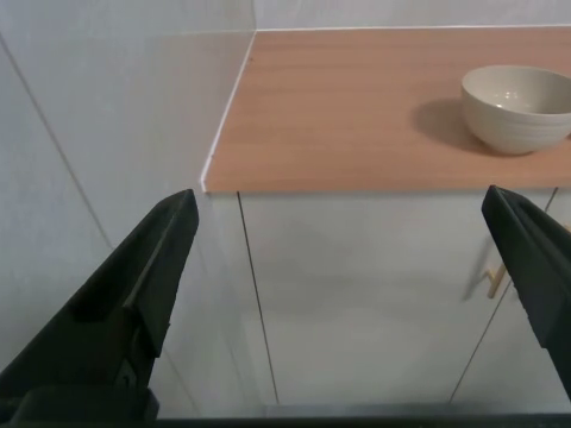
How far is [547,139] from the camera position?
39.3 centimetres

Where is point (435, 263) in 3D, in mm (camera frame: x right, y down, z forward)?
(211, 69, 521)

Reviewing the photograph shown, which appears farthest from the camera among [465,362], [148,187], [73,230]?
[465,362]

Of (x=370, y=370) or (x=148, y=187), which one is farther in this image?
(x=370, y=370)

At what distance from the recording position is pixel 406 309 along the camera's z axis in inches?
23.63

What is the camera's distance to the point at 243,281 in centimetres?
56.5

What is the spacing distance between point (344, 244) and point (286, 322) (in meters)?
0.21

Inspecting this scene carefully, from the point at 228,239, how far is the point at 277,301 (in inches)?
5.85

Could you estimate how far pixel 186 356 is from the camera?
389 mm

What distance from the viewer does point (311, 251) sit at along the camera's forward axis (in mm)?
512

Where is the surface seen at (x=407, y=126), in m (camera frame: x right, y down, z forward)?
(0.165, -0.117, 0.508)

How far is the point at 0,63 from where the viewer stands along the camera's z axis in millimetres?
169

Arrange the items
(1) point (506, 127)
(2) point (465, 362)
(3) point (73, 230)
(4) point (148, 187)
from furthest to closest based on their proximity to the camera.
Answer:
1. (2) point (465, 362)
2. (1) point (506, 127)
3. (4) point (148, 187)
4. (3) point (73, 230)

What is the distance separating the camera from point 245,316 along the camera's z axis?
0.63 m

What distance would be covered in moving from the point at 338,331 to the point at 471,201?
0.33 m

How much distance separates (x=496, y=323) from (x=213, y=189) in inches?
20.31

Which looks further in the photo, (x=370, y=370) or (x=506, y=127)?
(x=370, y=370)

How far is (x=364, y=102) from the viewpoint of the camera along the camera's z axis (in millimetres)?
571

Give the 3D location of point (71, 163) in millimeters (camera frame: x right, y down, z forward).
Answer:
(-115, -27, 217)

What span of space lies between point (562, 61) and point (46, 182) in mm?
859

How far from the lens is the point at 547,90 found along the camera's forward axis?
468 millimetres

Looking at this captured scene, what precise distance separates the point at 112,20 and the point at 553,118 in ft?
1.31

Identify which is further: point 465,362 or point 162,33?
point 465,362
